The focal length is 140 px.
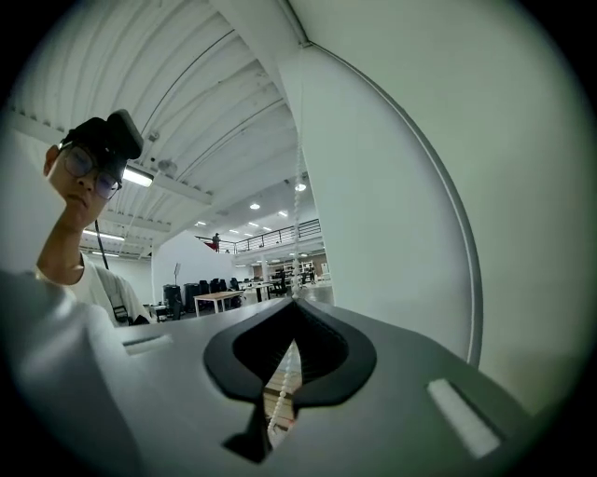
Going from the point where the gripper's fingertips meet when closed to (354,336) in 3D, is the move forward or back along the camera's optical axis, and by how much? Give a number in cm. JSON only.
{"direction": "back", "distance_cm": 4.9}

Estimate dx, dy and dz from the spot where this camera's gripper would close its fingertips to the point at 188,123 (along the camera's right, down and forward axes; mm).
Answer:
(-1027, -1090, 801)

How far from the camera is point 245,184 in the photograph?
1824 mm

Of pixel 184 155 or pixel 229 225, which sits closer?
pixel 184 155

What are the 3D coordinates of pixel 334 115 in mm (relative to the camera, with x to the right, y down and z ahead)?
(73, -243, 233)

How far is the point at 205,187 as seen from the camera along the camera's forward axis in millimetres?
1892

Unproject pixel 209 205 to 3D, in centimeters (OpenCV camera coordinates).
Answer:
(-146.7, -46.2, 205.8)

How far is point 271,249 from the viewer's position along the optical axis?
15.196 ft

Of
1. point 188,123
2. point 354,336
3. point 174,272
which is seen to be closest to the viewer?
point 354,336

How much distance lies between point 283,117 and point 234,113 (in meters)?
0.457

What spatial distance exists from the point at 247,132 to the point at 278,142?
35.3cm

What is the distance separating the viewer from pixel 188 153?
1227mm

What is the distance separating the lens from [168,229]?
2.607 metres

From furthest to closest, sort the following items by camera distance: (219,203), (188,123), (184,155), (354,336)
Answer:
1. (219,203)
2. (184,155)
3. (188,123)
4. (354,336)

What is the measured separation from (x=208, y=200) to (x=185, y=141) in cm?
110.7

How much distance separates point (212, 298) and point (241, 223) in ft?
7.475

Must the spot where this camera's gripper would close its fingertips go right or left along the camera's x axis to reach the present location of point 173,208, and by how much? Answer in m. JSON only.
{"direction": "left", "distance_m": 2.358}

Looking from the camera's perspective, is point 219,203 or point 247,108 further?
point 219,203

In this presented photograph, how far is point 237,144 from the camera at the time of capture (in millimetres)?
1330

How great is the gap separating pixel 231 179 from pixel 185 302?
13.370 feet

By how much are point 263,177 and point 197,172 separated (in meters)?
0.915

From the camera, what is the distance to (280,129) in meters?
1.259

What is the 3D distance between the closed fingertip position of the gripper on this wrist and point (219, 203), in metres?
2.310

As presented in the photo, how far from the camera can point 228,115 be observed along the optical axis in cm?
97.3

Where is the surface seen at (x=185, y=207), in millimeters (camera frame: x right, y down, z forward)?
(-2137, -494, 2198)

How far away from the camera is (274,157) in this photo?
163.4 cm

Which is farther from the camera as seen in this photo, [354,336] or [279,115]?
[279,115]
